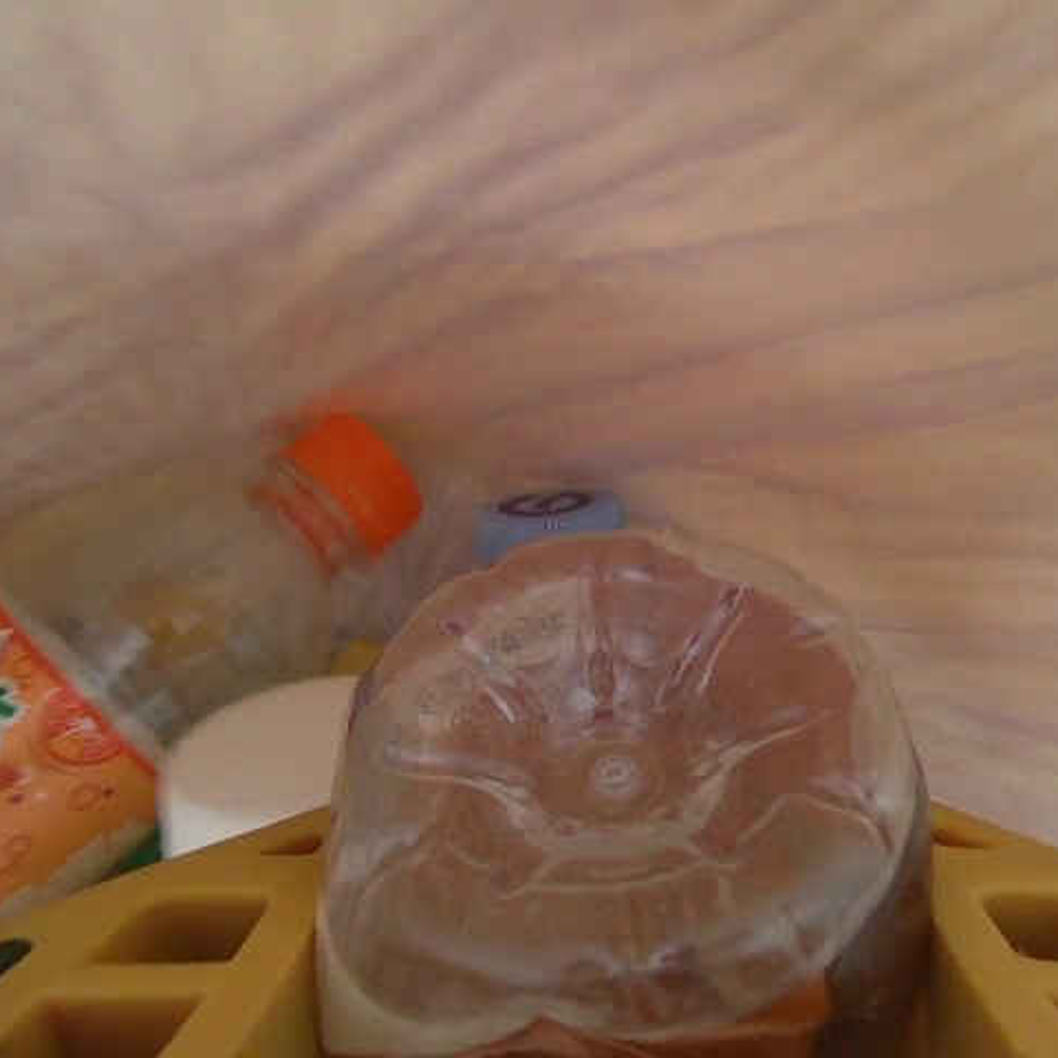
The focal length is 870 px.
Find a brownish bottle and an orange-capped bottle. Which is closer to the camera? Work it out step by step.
Brownish bottle: pixel (618, 805), depth ≈ 7.8 cm
Orange-capped bottle: pixel (150, 640), depth ≈ 14.9 cm
Compare the depths: 7.8 < 14.9
Closer: brownish bottle
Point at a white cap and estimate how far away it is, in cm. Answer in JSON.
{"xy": [250, 761], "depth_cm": 12.2}
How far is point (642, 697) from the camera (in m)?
0.085
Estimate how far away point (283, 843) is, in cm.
8.1
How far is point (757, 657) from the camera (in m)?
0.084
